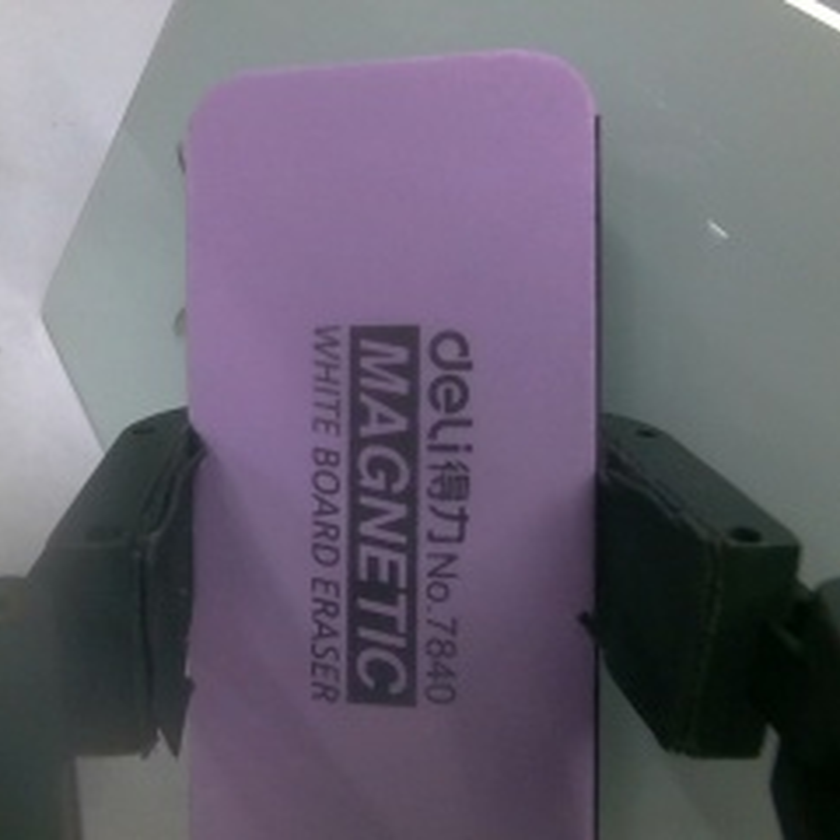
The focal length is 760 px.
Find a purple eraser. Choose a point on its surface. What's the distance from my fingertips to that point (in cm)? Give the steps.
Where the fingertips would meet: pixel (377, 463), depth ≈ 11.2 cm
Purple eraser: pixel (393, 180), depth ≈ 8.1 cm
Ahead = object depth - fingertip depth = 8.1 - 11.2 = -3.1 cm
Right of the fingertips ≈ -0.1 cm
Down from the fingertips ≈ -3.2 cm
Straight-line distance = sqrt(ahead^2 + right^2 + down^2) = sqrt((-3.1)^2 + (-0.1)^2 + (-3.2)^2) = 4.5 cm
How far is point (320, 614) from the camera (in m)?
0.081
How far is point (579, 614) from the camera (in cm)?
7.7
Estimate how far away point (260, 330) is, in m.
0.083
